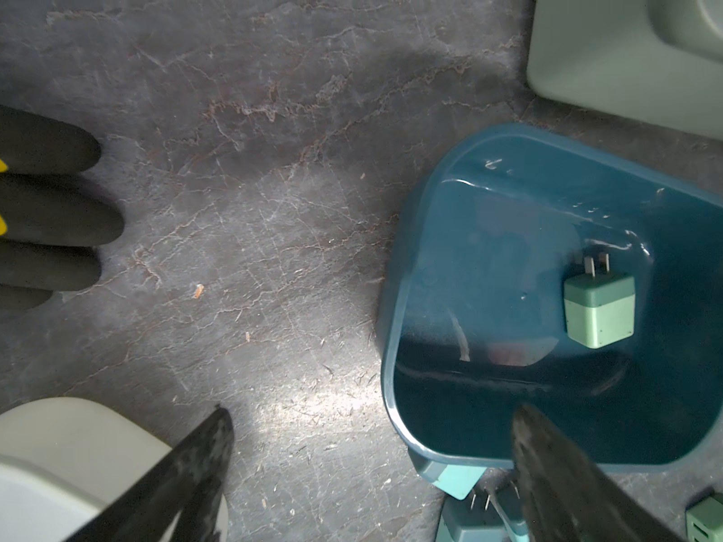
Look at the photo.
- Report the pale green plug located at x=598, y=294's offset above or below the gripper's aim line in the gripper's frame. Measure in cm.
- down by 2.7 centimetres
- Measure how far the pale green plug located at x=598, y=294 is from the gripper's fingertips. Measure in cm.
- 20.4 centimetres
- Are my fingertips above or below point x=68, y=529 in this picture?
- above
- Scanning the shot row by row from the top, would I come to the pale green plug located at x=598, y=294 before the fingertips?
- yes
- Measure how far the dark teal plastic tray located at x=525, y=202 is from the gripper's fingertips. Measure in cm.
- 19.1 centimetres
